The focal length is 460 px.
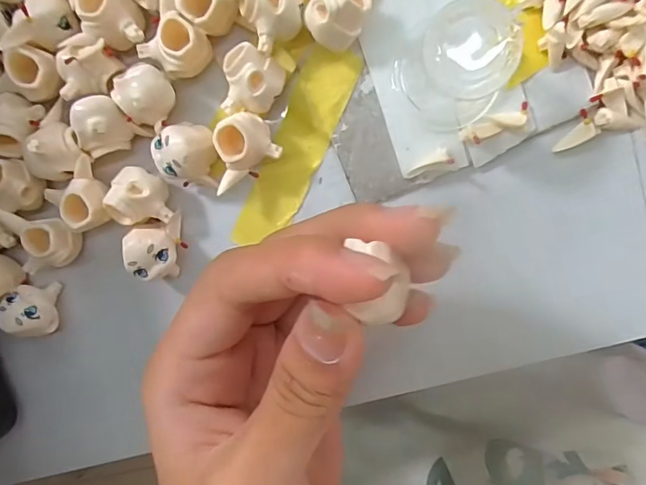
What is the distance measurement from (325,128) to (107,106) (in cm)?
7.7

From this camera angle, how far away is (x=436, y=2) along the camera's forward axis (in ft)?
0.514

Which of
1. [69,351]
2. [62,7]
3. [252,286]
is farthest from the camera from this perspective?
[69,351]

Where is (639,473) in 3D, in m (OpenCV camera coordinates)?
(0.154, 0.112, 0.230)

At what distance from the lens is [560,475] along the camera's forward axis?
221 millimetres

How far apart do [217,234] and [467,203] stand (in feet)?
0.314

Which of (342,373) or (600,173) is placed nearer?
(342,373)

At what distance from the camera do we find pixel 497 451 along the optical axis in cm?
24.5

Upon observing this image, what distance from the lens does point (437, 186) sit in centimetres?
17.2

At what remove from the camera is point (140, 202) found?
0.162 meters

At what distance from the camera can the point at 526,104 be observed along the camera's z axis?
6.39 inches

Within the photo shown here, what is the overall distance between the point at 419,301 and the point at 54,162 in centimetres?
13.5

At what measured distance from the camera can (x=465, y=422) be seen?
0.269 m

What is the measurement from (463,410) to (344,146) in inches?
7.24

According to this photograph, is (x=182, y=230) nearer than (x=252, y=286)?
No

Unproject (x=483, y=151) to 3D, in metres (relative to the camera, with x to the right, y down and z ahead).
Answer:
(0.057, -0.032, 0.166)

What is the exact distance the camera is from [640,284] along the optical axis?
17.0cm

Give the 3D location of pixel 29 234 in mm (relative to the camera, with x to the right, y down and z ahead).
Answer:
(-107, -3, 164)

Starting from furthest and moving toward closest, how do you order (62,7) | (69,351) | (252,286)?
(69,351) > (62,7) > (252,286)

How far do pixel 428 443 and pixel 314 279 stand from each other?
21.9cm

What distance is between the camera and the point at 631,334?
0.170m

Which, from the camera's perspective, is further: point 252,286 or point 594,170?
point 594,170

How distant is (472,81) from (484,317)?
0.089m
